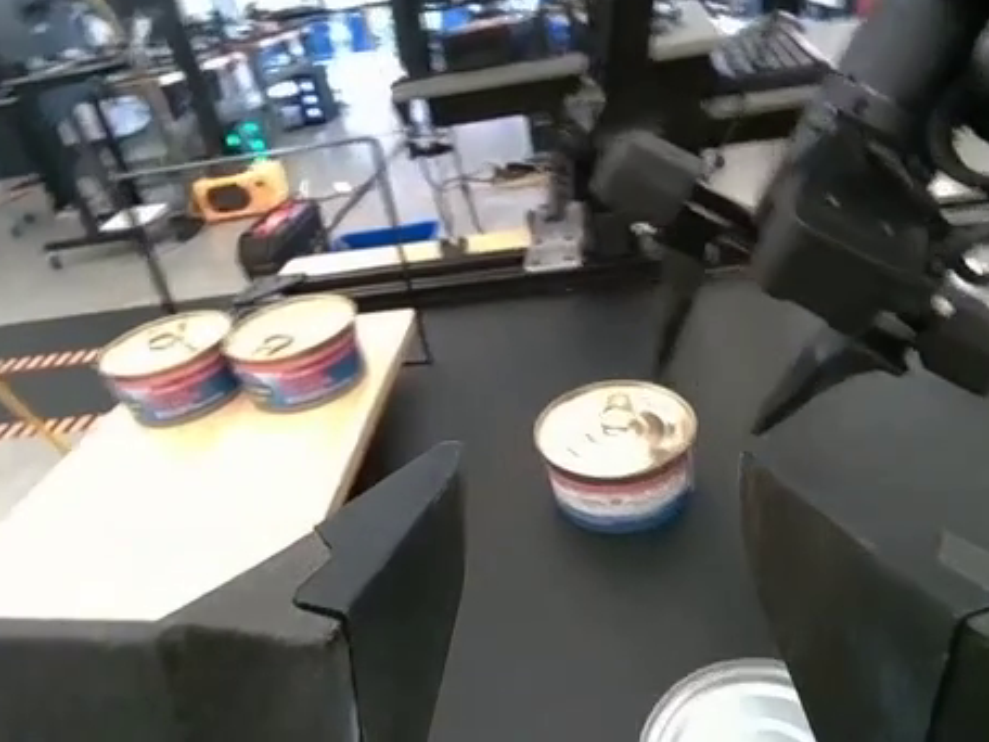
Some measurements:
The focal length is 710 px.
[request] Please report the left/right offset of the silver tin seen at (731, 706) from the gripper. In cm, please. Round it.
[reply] right by 6 centimetres
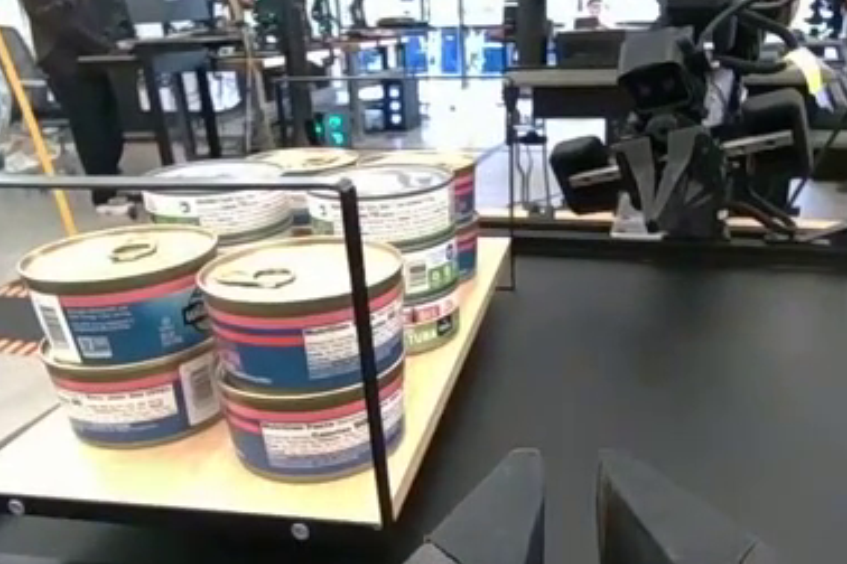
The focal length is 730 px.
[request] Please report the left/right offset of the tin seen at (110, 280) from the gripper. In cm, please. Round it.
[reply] left by 18 centimetres
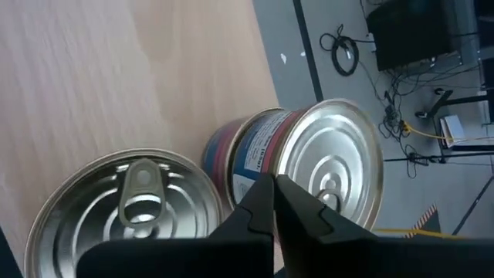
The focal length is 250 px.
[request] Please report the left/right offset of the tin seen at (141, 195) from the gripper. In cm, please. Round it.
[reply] left by 6 centimetres
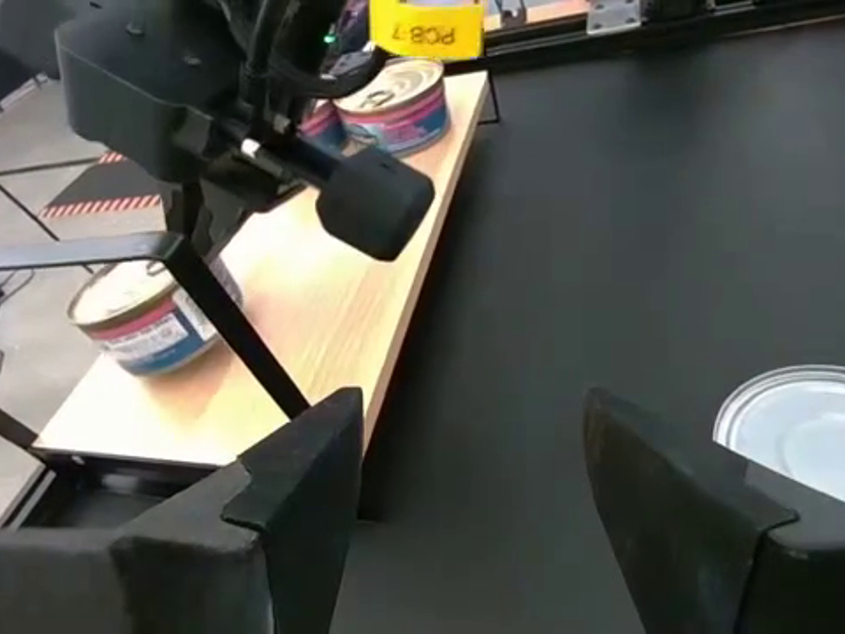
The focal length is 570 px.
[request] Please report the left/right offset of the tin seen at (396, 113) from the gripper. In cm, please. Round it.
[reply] left by 3 centimetres
